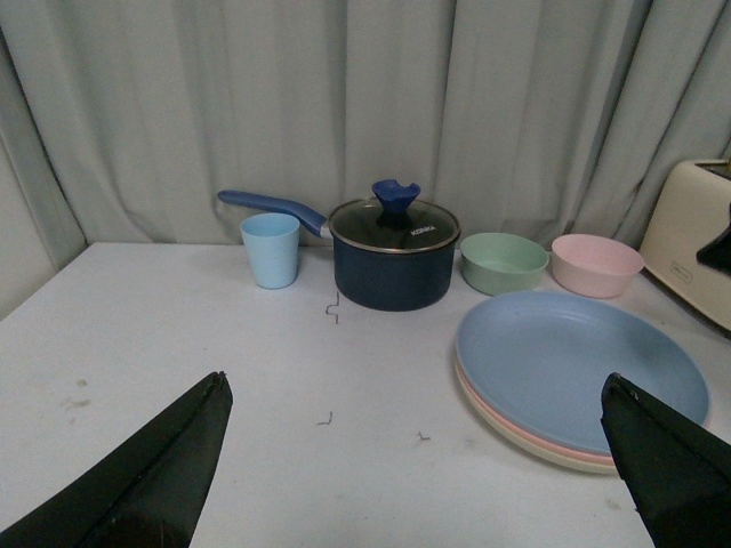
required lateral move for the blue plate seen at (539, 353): right
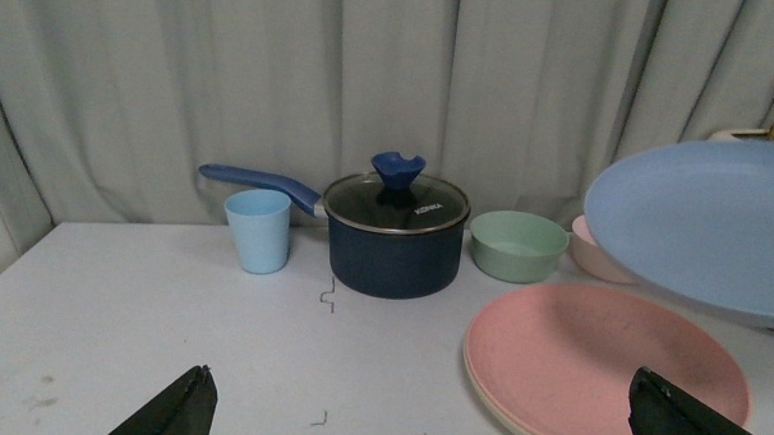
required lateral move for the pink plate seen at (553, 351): right
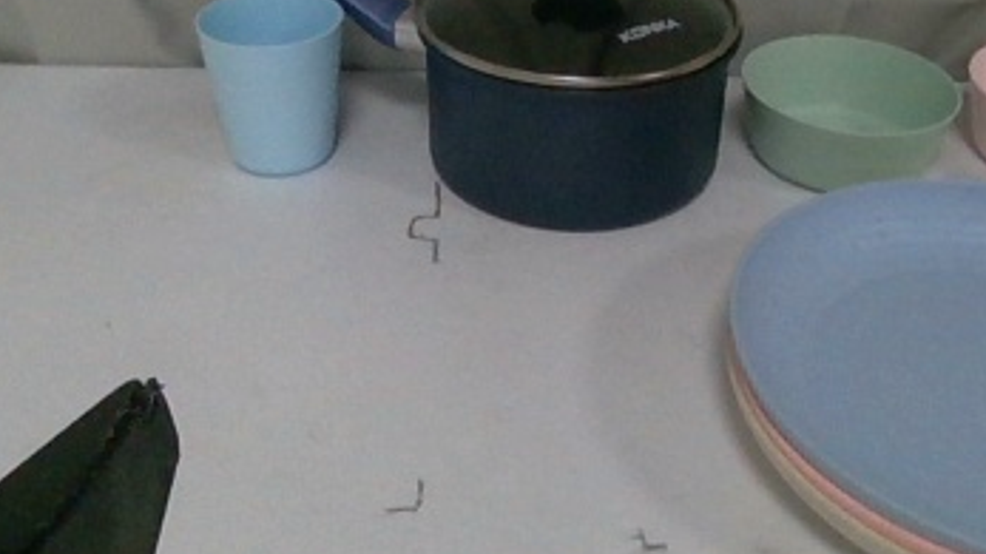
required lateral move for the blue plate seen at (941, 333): right
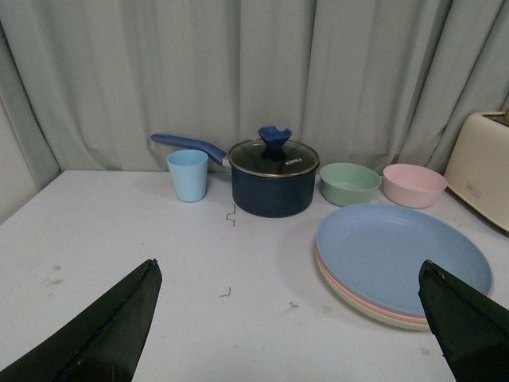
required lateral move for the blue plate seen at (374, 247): right
